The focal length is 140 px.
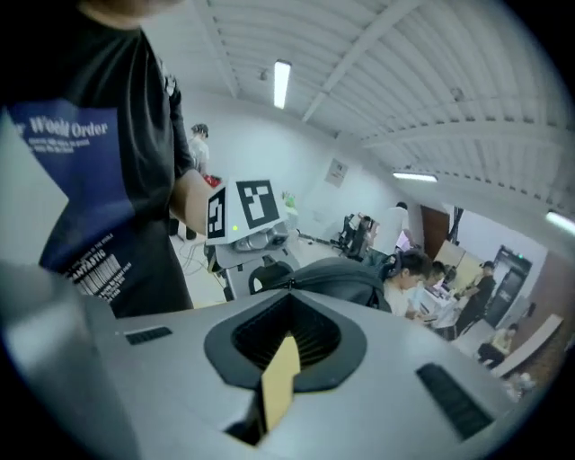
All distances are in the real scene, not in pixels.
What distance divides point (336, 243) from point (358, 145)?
2.850 m

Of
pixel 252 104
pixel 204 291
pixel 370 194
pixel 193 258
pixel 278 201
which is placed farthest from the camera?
pixel 370 194

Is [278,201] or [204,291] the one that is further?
[204,291]

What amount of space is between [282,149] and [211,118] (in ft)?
6.427

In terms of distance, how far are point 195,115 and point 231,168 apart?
5.612ft

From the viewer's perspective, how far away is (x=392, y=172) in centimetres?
338.3

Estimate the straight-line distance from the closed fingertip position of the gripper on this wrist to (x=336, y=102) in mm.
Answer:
3163

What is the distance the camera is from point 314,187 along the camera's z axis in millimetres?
3407

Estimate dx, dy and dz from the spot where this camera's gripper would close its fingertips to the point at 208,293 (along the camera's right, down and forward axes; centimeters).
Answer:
(-94.0, 74.9, 124.7)

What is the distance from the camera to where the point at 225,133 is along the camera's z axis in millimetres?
2719

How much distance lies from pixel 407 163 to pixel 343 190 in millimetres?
1888

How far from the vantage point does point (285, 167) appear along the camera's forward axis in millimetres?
3209

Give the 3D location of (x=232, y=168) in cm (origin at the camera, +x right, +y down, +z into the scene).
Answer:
(-141.6, -140.6, 305.8)

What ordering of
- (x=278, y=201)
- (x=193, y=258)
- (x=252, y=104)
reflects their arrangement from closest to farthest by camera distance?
(x=278, y=201)
(x=193, y=258)
(x=252, y=104)

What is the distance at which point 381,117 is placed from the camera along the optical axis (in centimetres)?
174.5

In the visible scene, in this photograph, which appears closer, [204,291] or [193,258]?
[204,291]

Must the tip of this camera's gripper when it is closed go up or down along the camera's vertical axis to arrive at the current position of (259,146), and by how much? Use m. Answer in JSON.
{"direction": "up", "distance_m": 1.956}

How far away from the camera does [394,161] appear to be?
9.719 ft

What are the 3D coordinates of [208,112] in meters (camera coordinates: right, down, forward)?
(-1.961, -2.739, 2.426)

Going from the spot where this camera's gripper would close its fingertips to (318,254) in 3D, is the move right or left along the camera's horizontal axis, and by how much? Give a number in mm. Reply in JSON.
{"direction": "right", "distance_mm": 686}

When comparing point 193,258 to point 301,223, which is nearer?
point 193,258

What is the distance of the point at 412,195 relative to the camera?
377.4 centimetres

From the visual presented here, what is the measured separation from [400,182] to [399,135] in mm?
2328

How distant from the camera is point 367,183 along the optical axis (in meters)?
3.445

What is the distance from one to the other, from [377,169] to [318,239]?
268.6 cm

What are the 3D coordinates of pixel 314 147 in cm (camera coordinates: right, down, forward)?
(61.6, -194.9, 310.4)

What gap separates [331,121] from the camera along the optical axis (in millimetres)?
2786
